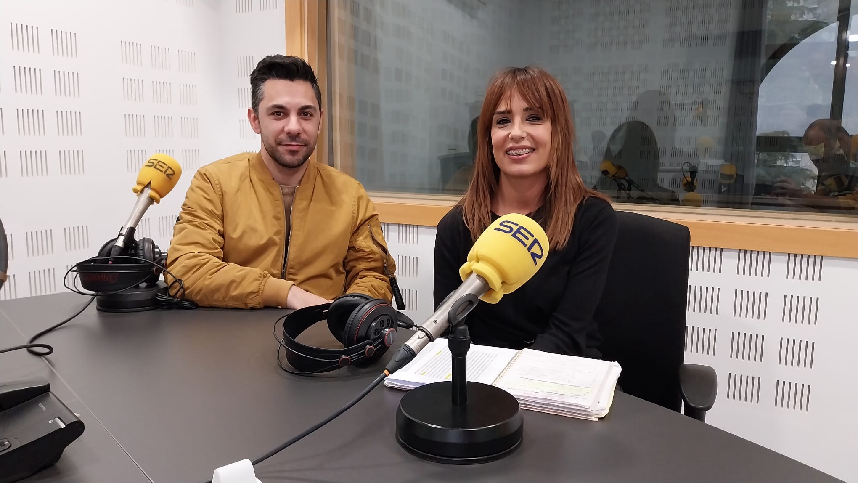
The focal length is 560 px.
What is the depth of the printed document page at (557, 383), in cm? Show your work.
Edge pixels: (497, 378), (612, 394)
Real size: about 19.7 cm
Size in the image = sqrt((612 - 497)^2 + (394 - 378)^2) = 116 px
Depth = focal length * real size / size in the image = 560 * 19.7 / 116 = 95.1 cm
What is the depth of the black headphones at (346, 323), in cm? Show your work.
Edge pixels: (279, 341), (414, 322)
Real size: about 26.2 cm
Size in the image = sqrt((414 - 279)^2 + (341 - 322)^2) = 136 px
Depth = focal length * real size / size in the image = 560 * 26.2 / 136 = 107.9 cm
